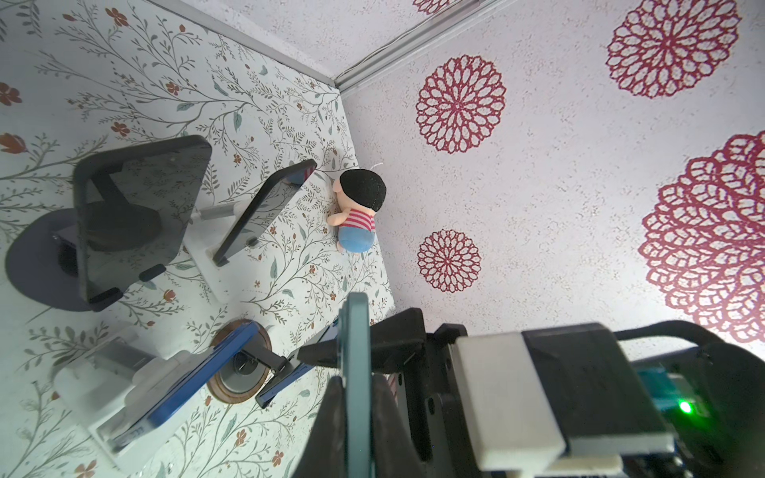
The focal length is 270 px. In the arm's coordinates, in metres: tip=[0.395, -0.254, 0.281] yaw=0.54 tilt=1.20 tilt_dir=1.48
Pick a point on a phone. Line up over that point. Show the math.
Phone: at (355, 323)
Spot straight below the gripper: (197, 379)
Error right in the image ≈ -0.019 m (measured parallel to the ground, though from here the point appears right of the landing spot)
Error up in the image ≈ 0.019 m
Image right, in the arm's axes = (cos(yaw), sin(yaw)) = (cos(0.54), sin(0.54)) = (0.858, 0.514)
Image up, in the arm's axes = (-sin(yaw), cos(yaw)) = (-0.514, 0.858)
Move = error right × image right + error up × image up = -0.019 × (0.858, 0.514) + 0.019 × (-0.514, 0.858) = (-0.026, 0.007) m
Target = tip + move = (0.395, -0.254) + (-0.026, 0.007) = (0.369, -0.247) m
Length of the move = √((-0.026)² + 0.007²) = 0.027 m
Lined up before moving (within 0.02 m)? 0.027 ≥ 0.02, so no
